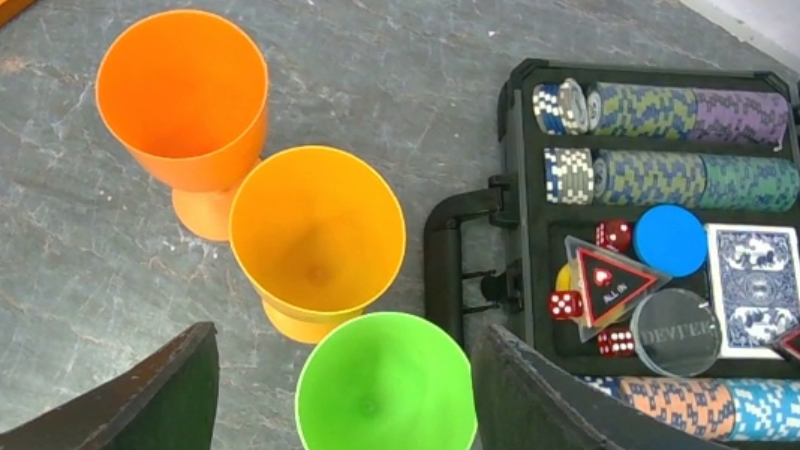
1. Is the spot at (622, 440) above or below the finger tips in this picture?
Below.
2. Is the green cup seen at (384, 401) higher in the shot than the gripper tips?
No.
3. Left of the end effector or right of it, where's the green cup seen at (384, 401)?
Right.
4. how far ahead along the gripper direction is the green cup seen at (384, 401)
Roughly 8.3 centimetres.
